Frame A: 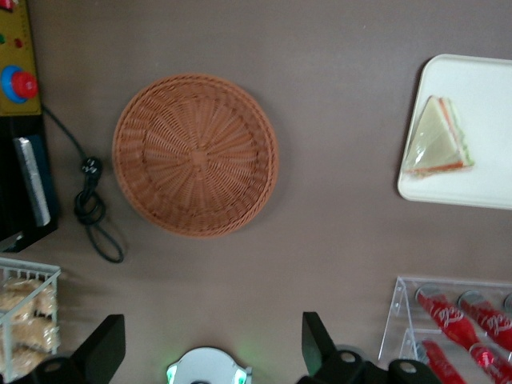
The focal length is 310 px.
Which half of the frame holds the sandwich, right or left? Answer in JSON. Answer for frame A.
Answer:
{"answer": "right"}
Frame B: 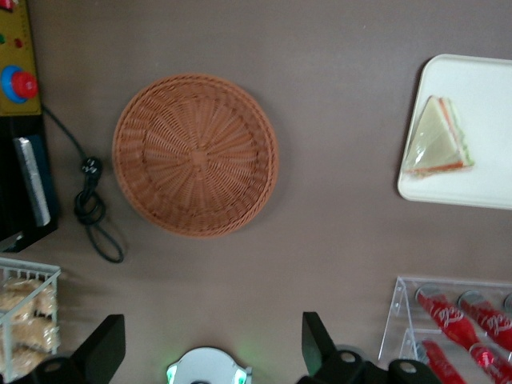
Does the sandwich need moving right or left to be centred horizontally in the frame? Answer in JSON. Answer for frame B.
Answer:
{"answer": "left"}
